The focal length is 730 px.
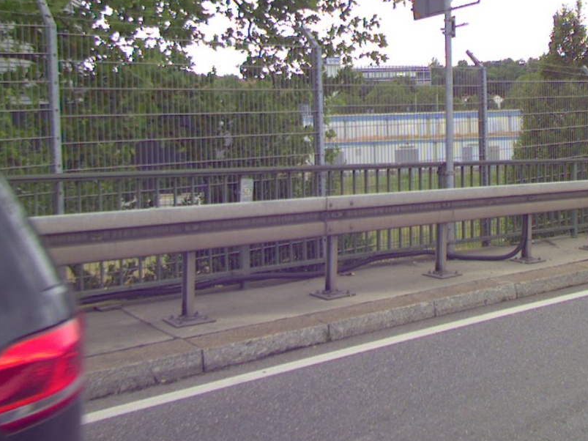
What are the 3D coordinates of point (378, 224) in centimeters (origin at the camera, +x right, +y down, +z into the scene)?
(73, 3, 623)

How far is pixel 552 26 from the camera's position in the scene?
1373 cm

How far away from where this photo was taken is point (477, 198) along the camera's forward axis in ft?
23.1

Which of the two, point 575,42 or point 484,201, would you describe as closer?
point 484,201

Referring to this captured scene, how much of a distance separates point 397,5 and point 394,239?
4655mm

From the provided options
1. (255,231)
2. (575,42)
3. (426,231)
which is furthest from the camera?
(575,42)

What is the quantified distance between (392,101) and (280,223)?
2567 millimetres

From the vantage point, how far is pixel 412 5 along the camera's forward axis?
8.03m

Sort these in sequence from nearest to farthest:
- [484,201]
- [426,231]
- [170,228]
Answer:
1. [170,228]
2. [484,201]
3. [426,231]

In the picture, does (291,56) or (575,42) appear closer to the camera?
(291,56)

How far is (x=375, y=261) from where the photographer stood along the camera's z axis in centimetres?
3028

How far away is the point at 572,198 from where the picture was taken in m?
7.86

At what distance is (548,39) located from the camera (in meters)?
13.3

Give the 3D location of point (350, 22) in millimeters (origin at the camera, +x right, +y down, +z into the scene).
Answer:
(836, -2843, 10596)

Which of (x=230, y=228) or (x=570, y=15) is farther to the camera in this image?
(x=570, y=15)

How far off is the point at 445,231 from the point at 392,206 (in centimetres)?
77

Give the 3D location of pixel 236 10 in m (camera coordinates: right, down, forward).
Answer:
(-0.94, -3.25, 11.52)

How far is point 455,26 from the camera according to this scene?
7.45 m

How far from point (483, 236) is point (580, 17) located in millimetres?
7694

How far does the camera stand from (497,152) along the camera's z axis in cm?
867

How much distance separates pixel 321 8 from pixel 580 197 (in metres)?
5.00

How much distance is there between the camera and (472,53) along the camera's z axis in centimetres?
851

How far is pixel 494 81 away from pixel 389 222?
3125 millimetres
